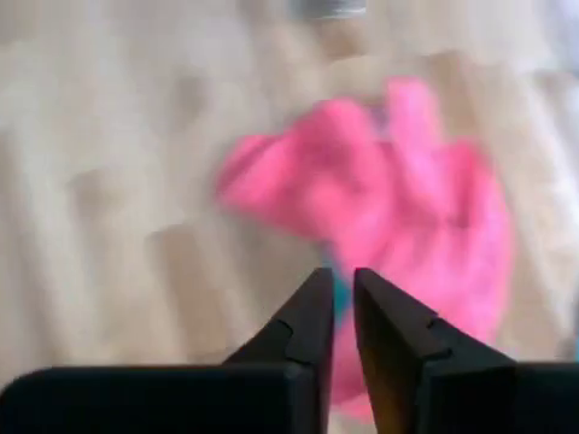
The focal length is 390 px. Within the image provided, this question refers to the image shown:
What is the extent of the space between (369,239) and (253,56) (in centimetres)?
18.1

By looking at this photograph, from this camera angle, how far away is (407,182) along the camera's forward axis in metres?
0.294

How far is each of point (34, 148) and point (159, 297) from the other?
0.158 m

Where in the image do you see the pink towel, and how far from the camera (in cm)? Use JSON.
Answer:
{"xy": [399, 205], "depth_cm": 28.8}

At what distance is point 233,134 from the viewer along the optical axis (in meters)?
0.323

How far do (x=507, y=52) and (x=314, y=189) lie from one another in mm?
210

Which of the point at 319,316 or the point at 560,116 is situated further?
the point at 560,116

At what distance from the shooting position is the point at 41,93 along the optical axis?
0.330 metres

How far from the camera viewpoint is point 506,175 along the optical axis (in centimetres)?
31.8

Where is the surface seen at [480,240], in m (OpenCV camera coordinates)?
(0.147, 0.018, 0.292)

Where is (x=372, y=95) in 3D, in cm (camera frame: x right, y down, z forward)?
(7.0, -10.2, 32.5)

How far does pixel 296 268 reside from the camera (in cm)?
31.2

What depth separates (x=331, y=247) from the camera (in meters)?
0.292

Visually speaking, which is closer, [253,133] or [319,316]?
[319,316]

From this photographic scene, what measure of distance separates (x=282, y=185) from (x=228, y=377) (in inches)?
10.95

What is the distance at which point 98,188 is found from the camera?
1.051 feet

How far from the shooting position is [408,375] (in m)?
0.064
